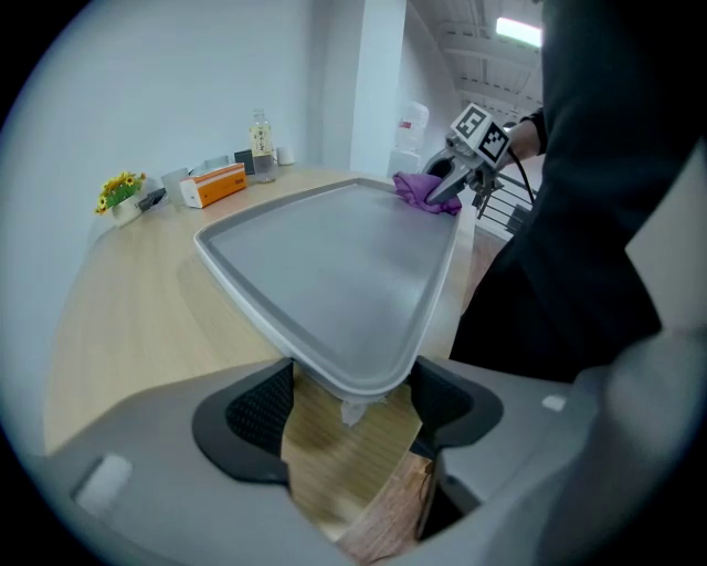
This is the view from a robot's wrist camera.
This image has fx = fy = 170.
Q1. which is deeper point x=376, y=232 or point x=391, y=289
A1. Point x=376, y=232, it's more distant.

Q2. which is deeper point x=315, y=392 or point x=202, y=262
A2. Point x=202, y=262, it's more distant.

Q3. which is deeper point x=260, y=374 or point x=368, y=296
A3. Point x=368, y=296, it's more distant.

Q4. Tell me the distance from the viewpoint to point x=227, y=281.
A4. Around 107 millimeters.

